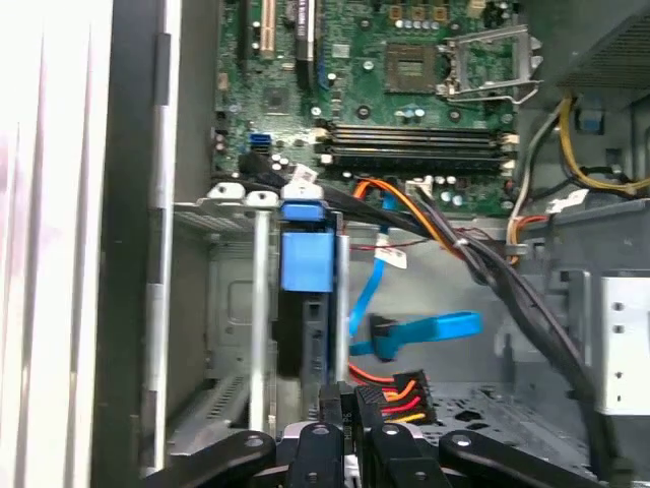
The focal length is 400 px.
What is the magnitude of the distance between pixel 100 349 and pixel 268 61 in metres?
0.258

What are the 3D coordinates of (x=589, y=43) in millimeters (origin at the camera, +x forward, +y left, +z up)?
(251, -168, 129)

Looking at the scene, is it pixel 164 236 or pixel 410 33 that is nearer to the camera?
pixel 164 236

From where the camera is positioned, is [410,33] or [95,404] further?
[410,33]

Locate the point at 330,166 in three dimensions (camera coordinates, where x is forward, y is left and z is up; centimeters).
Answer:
(32.1, -0.6, 6.6)

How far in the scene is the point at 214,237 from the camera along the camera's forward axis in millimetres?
332

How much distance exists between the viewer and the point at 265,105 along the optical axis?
0.325 metres

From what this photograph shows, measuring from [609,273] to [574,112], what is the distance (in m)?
0.187

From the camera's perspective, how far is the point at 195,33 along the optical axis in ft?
0.843

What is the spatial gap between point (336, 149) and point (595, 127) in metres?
0.226

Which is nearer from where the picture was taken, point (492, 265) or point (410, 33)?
point (492, 265)

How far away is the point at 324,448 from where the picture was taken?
0.104m

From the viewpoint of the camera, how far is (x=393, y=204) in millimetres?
286

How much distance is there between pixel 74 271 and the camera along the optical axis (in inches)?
13.21

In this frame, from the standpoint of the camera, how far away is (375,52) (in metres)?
0.330

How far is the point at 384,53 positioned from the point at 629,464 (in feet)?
1.014

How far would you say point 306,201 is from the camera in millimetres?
183

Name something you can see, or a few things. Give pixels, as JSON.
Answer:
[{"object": "cables", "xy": [401, 390]}]
